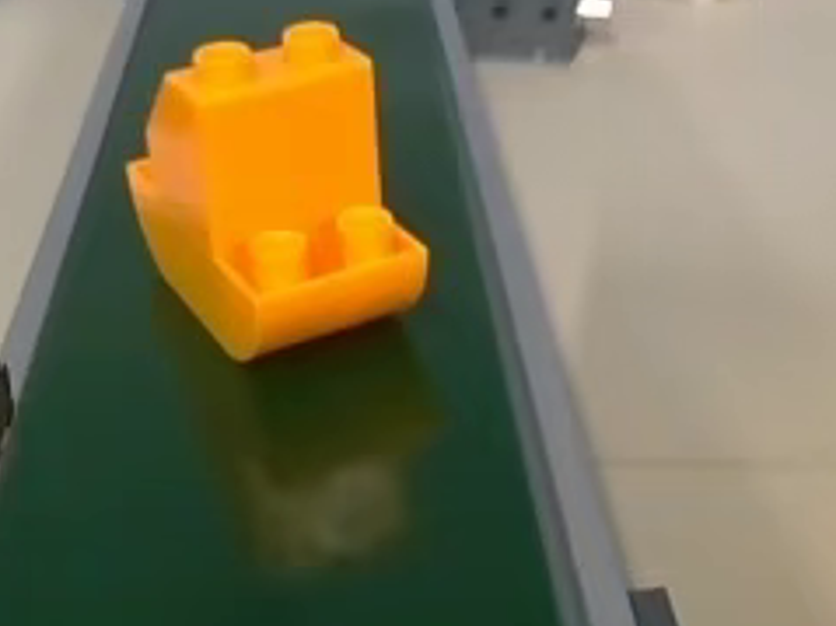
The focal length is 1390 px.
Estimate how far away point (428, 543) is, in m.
0.183
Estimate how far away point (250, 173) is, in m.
0.223
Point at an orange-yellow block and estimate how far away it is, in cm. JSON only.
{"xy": [264, 218], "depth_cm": 22.6}
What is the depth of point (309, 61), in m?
0.224
